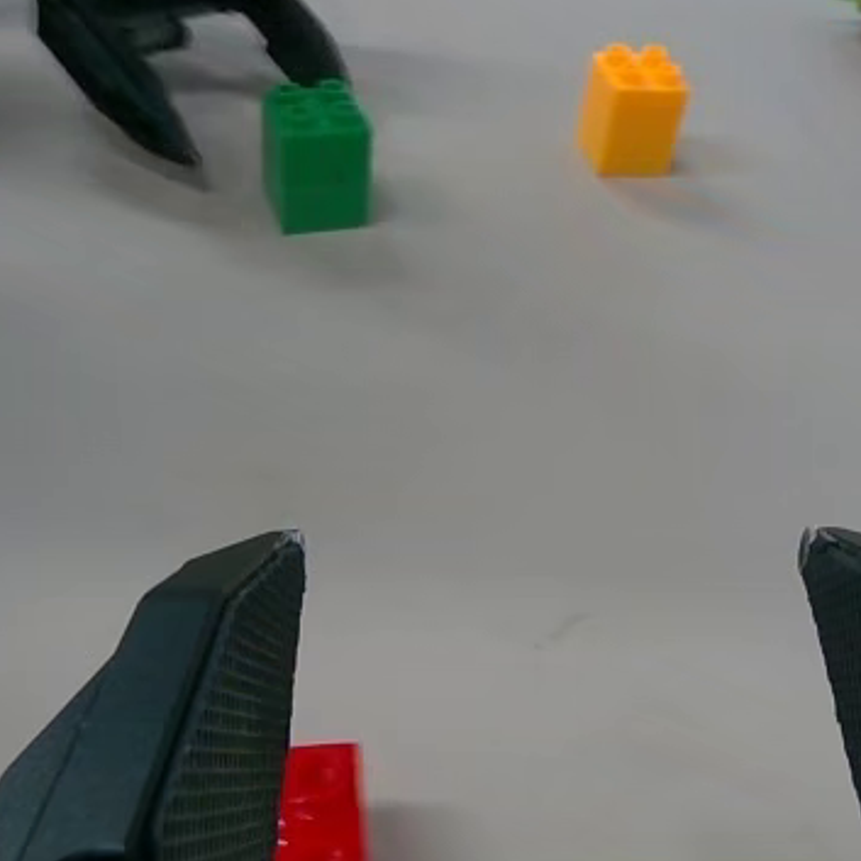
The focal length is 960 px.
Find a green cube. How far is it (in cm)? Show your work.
Pixel: (315, 125)
Opposite edges: (318, 86), (318, 230)
Apparent span = 230 − 86 = 144 px
Actual span ≈ 5.0 cm
Distance from the camera = focal length × actual span ÷ apparent span = 960 × 5.0 ÷ 144 = 33.3 cm
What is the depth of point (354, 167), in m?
0.324
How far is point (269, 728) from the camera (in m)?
0.084
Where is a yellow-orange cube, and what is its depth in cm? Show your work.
Pixel: (635, 96)
Opposite edges: (623, 173), (645, 51)
Apparent span = √((645 − 623)² + (173 − 51)²) = 124 px
Actual span ≈ 5.1 cm
Distance from the camera = focal length × actual span ÷ apparent span = 960 × 5.1 ÷ 124 = 39.5 cm
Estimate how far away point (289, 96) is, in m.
0.323
